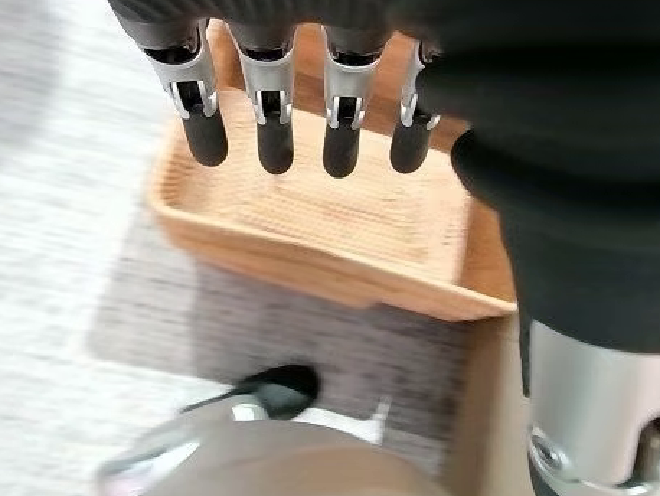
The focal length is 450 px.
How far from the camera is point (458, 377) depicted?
637mm

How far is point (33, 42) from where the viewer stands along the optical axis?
62.0 cm

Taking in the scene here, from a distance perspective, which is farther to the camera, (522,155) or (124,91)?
(124,91)

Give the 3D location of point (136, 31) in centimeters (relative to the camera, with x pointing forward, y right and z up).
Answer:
(9.8, -4.2, 4.7)

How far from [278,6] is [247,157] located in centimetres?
46.5

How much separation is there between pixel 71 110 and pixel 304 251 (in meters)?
0.432

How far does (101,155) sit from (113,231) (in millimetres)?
111

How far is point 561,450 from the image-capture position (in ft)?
0.260

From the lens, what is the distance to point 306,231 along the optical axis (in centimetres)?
52.6

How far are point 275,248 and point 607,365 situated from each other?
363 mm

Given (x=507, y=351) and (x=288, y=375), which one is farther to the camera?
(x=288, y=375)

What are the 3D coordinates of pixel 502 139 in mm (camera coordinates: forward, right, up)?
(64, 23, 15)

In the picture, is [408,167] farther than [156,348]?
No

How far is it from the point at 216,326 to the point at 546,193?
21.97 inches

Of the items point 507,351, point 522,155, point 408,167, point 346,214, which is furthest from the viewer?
point 346,214

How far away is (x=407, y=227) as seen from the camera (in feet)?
1.848

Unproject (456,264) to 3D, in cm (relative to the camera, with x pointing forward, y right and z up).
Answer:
(56.7, 15.4, -2.1)

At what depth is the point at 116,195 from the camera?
59.3 cm

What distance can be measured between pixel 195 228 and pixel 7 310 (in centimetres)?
31.2

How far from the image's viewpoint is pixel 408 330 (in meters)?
0.639

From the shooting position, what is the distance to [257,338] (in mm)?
588

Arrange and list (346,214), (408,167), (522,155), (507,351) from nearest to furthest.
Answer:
(522,155) < (408,167) < (507,351) < (346,214)

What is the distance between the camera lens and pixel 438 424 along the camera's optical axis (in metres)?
0.612
